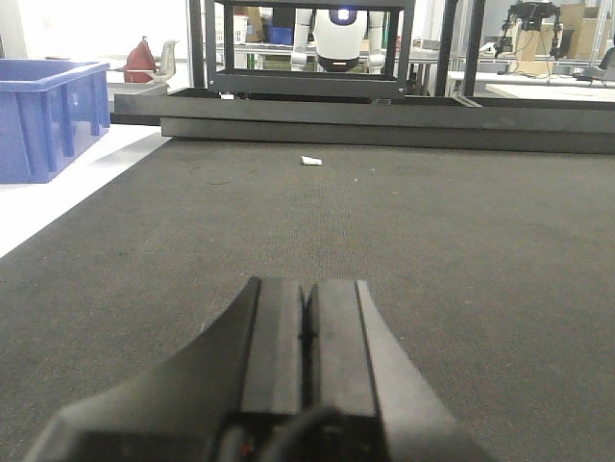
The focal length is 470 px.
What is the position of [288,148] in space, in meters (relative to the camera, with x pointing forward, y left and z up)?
(0.904, 0.014, 0.116)

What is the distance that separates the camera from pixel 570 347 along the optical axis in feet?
1.156

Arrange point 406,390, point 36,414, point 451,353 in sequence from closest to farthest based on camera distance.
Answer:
point 406,390 → point 36,414 → point 451,353

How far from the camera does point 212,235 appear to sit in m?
0.525

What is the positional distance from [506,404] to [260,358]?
26.9cm

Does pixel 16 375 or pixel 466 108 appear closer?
pixel 16 375

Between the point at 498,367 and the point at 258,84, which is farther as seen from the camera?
the point at 258,84

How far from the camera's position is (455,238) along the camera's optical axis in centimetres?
53.4

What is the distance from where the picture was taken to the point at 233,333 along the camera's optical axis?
91 millimetres

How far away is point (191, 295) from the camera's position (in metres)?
0.405

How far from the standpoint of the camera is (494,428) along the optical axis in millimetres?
277

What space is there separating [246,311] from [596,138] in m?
1.015

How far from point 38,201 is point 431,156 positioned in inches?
25.54

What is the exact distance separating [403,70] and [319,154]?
2.796 feet

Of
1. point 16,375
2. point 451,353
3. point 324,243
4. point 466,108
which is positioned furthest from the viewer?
point 466,108

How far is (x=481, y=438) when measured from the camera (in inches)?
10.81

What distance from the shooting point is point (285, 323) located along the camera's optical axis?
94 millimetres

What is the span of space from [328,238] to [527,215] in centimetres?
27.7

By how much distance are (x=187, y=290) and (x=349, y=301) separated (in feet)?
1.076

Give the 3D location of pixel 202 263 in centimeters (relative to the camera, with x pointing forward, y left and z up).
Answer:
(46.0, 9.1, -5.2)

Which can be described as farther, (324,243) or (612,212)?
(612,212)

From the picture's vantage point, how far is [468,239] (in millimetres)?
532

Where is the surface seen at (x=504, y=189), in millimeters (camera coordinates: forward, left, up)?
(713, -312, 31)
